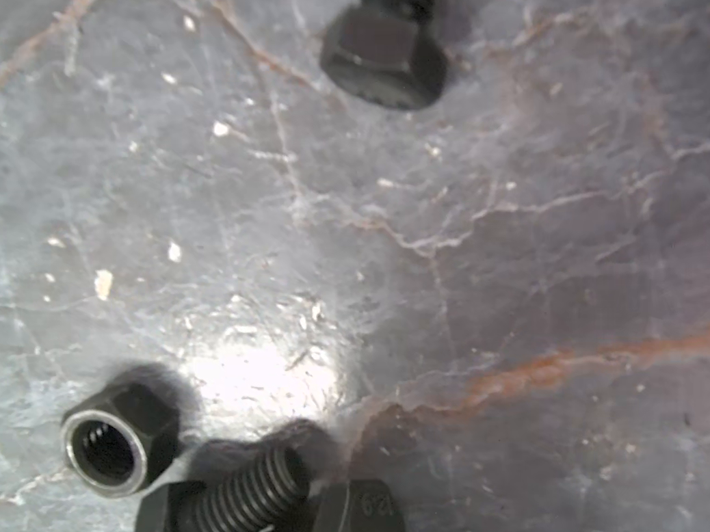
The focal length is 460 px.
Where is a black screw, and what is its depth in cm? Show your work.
Position in the image: (262, 492)
Edges: (226, 478), (259, 530)
Apparent size = sqrt((259 - 226)^2 + (530 - 478)^2) = 62 px
True size ≈ 1.2 cm
Depth = focal length * true size / apparent size = 460 * 1.2 / 62 = 8.9 cm
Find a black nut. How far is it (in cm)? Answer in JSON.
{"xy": [120, 433], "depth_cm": 10.5}
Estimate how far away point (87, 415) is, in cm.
9.6
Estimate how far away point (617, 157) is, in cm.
7.9
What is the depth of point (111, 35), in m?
0.086
